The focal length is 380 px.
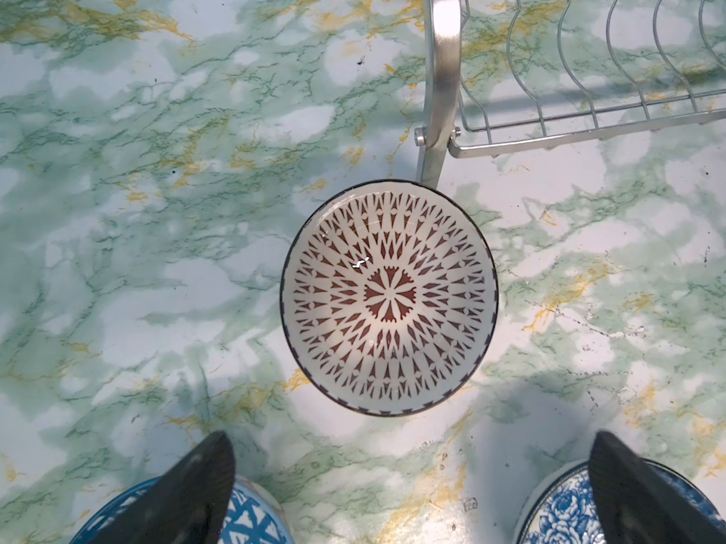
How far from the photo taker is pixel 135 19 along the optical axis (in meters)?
0.294

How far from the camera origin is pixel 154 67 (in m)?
0.288

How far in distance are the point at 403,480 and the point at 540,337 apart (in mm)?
124

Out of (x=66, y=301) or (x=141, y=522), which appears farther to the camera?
(x=66, y=301)

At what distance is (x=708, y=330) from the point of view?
244 millimetres

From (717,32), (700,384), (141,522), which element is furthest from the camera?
(717,32)

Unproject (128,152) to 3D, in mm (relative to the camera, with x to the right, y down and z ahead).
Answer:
(-164, -81, 281)

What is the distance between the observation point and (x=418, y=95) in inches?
10.80

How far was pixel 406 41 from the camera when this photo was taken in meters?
0.280

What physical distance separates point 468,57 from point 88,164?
11.27 inches

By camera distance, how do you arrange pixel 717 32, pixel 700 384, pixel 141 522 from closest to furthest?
pixel 141 522
pixel 700 384
pixel 717 32

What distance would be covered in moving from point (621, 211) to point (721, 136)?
0.106 metres

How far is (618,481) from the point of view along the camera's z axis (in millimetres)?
80

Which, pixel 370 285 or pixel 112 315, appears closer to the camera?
pixel 370 285

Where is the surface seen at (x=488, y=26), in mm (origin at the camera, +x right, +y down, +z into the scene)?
(100, -184, 278)

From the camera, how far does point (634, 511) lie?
7.5 cm

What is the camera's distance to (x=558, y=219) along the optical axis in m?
0.258

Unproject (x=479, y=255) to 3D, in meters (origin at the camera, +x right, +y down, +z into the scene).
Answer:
(0.066, -0.009, 0.204)

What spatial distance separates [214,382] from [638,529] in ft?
0.776

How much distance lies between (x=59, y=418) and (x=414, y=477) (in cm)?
22.2

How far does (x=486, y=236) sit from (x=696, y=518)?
0.682 feet

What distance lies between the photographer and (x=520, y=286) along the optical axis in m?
0.255

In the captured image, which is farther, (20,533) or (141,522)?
(20,533)
